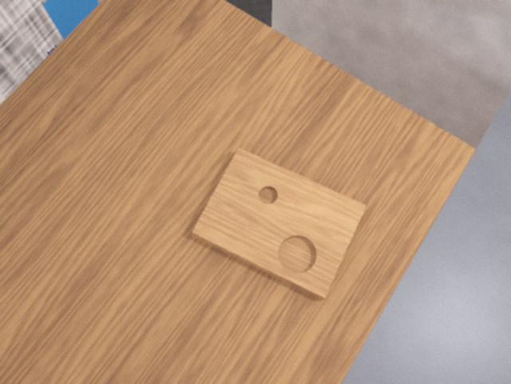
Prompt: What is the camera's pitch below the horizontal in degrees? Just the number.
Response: 71

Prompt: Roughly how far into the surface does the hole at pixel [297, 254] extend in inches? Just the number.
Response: 0.3

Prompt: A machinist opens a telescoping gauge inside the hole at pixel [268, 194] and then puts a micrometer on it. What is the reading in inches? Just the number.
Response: 0.6

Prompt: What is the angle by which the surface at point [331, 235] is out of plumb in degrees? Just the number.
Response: 90

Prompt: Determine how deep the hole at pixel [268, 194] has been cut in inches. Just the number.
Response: 0.3

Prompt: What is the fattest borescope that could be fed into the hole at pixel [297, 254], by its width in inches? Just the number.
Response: 1.2

